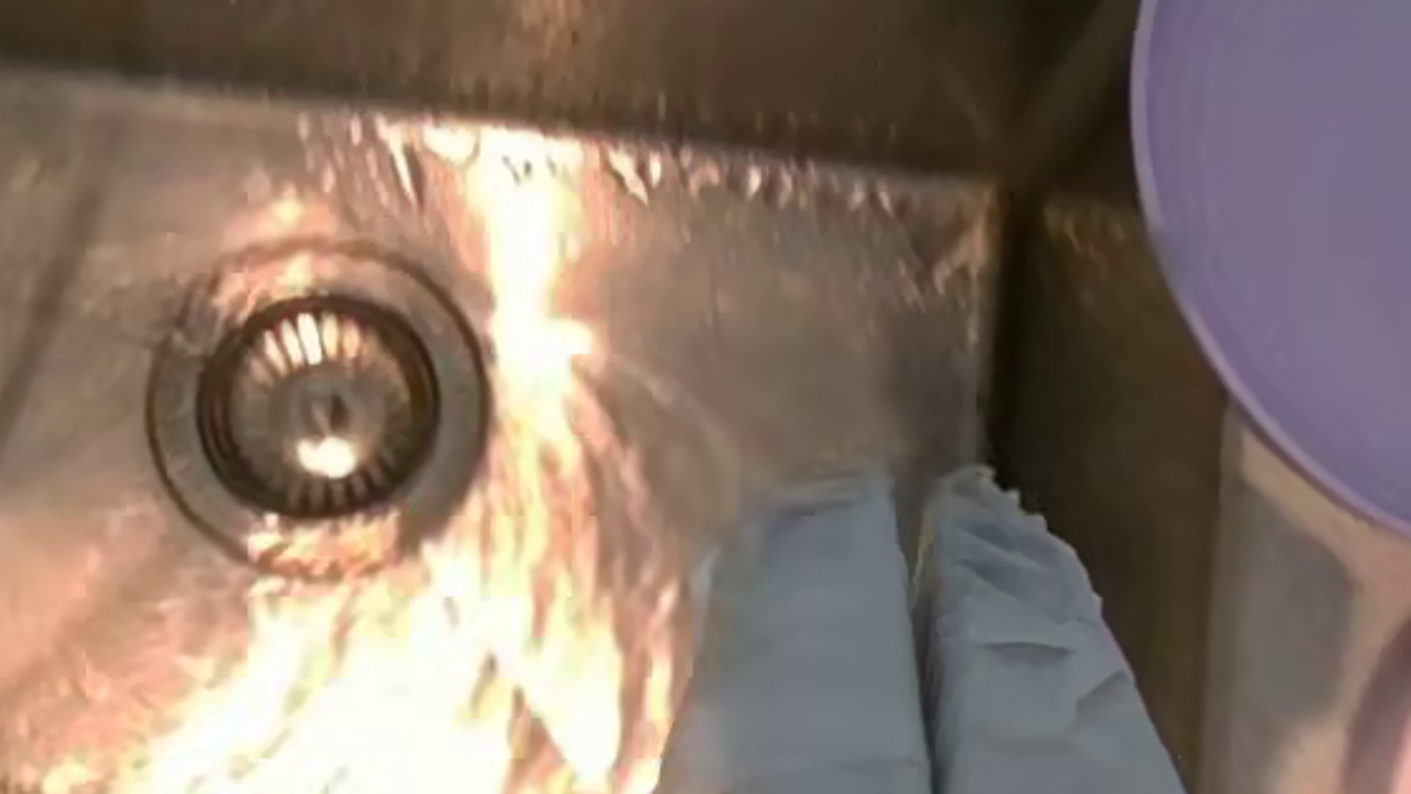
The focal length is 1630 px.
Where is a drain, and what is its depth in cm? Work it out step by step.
Position in the image: (312, 380)
Opposite edges: (150, 412), (481, 412)
Size in pixels = 481 − 150 = 331 px
Actual size ≈ 11.8 cm
Depth = focal length × actual size ÷ size in pixels = 1630 × 11.8 ÷ 331 = 58.1 cm
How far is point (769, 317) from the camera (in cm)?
60.9
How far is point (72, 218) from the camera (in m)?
0.583
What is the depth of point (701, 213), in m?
0.610
